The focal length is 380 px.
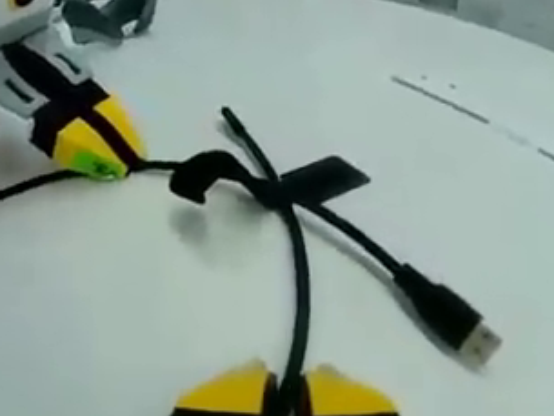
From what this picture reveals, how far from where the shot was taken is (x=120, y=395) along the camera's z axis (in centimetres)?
12.0

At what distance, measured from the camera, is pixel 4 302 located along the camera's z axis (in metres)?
0.147

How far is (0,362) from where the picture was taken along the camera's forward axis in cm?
12.2

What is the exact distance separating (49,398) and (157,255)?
87mm

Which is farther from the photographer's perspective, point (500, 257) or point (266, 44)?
point (266, 44)

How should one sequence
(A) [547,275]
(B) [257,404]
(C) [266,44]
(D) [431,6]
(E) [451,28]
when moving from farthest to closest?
(D) [431,6]
(E) [451,28]
(C) [266,44]
(A) [547,275]
(B) [257,404]

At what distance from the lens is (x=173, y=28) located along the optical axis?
64.6cm

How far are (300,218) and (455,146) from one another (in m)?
0.154

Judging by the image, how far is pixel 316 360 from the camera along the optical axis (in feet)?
0.446

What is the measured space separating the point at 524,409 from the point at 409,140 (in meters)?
0.213

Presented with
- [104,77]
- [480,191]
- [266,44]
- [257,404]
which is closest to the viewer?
[257,404]

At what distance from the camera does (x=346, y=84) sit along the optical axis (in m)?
0.376

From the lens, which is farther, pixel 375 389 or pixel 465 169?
pixel 465 169

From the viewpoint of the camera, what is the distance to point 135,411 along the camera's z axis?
116 millimetres

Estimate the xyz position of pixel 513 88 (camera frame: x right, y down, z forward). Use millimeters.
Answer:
(306, -151, 410)

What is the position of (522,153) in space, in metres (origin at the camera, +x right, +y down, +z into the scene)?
(0.203, -0.043, 0.268)

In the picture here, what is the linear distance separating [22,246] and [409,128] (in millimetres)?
290

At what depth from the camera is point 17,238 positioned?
18.3 cm

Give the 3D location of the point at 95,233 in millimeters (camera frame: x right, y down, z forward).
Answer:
(-98, 15, 190)

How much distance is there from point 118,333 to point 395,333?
112 millimetres

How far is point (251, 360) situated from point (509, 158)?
248mm

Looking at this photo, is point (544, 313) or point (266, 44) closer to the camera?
point (544, 313)

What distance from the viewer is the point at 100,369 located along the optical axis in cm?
12.7
